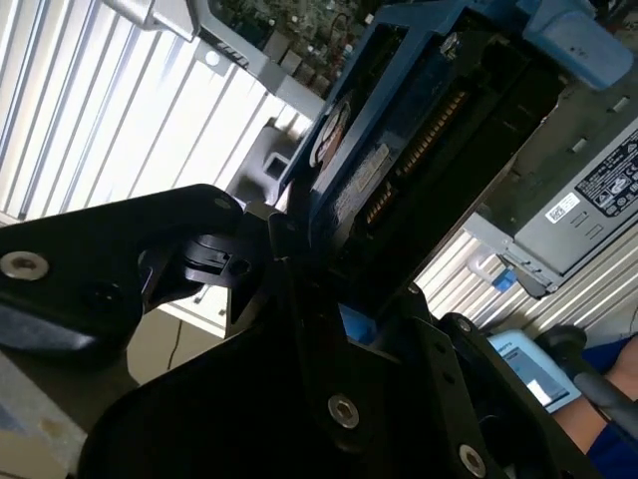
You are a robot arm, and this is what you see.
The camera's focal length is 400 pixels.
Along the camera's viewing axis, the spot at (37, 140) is 0.449 metres out.
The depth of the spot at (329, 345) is 0.080 metres.
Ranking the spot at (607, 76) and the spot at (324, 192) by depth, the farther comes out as the spot at (324, 192).
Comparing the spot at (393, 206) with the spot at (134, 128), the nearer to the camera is the spot at (393, 206).
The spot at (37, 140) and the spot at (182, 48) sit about 0.208 metres from each other.
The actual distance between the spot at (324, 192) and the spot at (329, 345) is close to 0.069 metres.
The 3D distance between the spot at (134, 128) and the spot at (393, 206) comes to 0.420 metres.
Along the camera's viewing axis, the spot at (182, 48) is 0.400 metres out.
